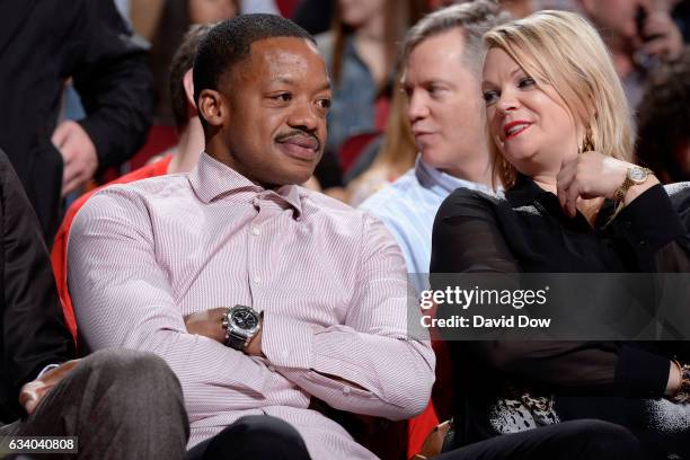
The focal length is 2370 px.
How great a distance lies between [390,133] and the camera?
26.9 ft

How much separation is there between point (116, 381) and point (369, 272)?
3.98 feet

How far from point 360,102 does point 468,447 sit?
546cm

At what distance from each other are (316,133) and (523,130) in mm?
447

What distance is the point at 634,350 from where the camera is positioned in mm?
4617

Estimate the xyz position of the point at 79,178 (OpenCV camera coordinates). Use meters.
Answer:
(-0.75, -0.15, 6.73)

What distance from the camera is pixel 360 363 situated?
4445mm

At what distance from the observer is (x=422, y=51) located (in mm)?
7012

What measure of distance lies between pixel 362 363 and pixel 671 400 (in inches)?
24.9

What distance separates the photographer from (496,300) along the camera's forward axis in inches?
186

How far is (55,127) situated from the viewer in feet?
21.9

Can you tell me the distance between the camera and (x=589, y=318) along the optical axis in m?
4.77

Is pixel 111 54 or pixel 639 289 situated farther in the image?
pixel 111 54

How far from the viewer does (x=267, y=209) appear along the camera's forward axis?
4.98 m

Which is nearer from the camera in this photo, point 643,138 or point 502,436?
point 502,436

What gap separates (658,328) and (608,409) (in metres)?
0.27

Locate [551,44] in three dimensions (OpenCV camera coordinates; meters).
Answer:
(0.45, -0.40, 5.10)

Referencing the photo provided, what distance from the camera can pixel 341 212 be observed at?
5.16 metres

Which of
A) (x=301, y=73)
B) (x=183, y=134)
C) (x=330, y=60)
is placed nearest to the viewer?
(x=301, y=73)

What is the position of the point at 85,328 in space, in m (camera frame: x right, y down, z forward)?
(-0.50, 0.19, 4.52)

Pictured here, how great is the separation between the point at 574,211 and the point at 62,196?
2.13 meters

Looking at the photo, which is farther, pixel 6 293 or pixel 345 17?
pixel 345 17

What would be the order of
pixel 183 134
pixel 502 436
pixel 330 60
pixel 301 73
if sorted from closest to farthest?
1. pixel 502 436
2. pixel 301 73
3. pixel 183 134
4. pixel 330 60
